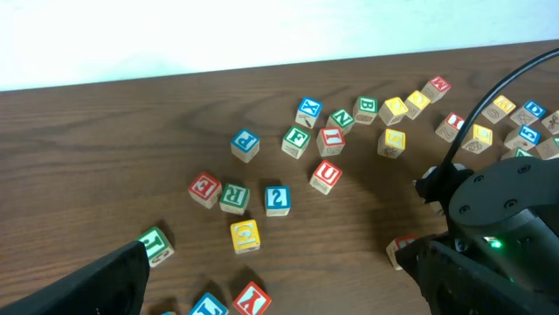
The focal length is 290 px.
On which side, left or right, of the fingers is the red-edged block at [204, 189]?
left
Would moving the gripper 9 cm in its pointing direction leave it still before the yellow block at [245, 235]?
yes
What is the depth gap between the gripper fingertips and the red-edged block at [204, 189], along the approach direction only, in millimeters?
approx. 226 mm
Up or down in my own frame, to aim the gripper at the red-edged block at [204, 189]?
down
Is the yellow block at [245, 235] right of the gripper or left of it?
left
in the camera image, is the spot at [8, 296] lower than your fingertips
yes
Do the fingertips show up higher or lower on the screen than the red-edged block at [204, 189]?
lower
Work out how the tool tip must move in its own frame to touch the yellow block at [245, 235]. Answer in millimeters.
41 mm to the left, 154 mm down and 185 mm forward
